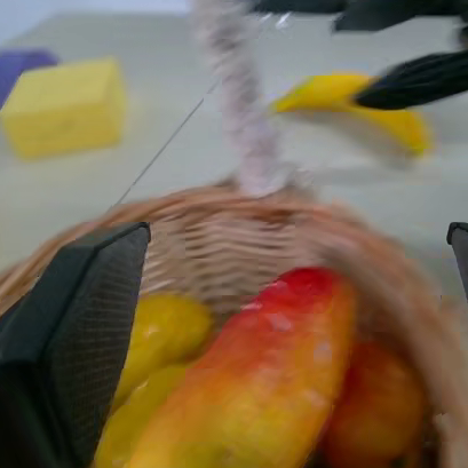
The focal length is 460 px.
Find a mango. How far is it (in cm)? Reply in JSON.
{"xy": [247, 414], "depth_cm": 14.0}
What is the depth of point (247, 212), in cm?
20.7
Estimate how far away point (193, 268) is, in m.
0.238
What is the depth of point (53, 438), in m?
0.064
